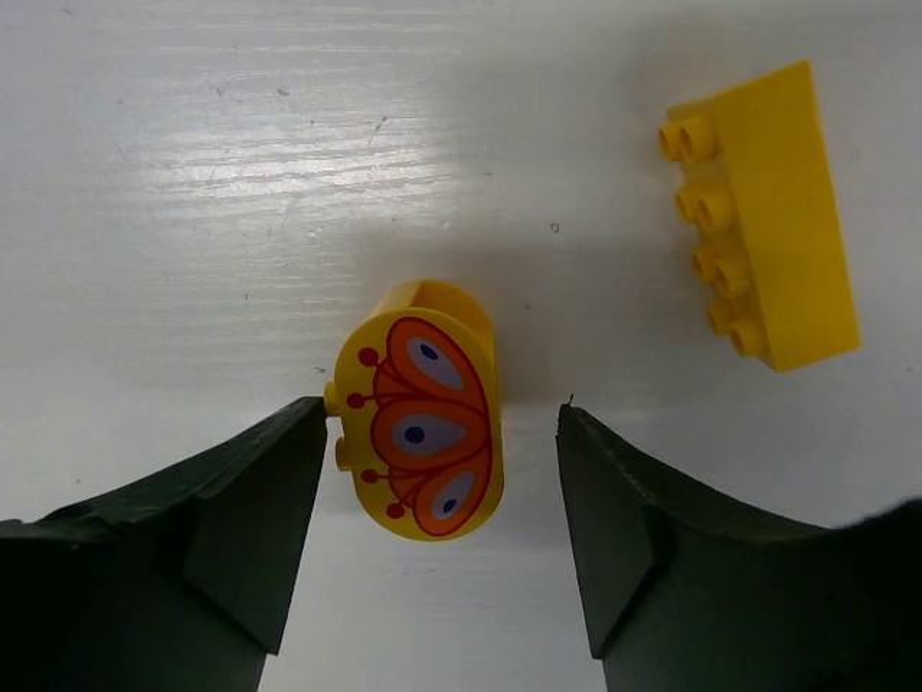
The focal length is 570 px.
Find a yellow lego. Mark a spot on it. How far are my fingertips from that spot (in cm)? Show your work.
Where the fingertips would meet: pixel (437, 414), depth ≈ 14.9 cm
Yellow lego: pixel (757, 193), depth ≈ 11.7 cm
Ahead = object depth - fingertip depth = 11.7 - 14.9 = -3.2 cm
Right of the fingertips ≈ 6.8 cm
Down from the fingertips ≈ -4.9 cm
Distance = √(ahead² + right² + down²) = √((-3.2)² + 6.8² + (-4.9)²) = 9.0 cm
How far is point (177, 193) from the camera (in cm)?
15.2
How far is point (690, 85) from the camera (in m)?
0.138
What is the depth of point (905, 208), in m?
0.146
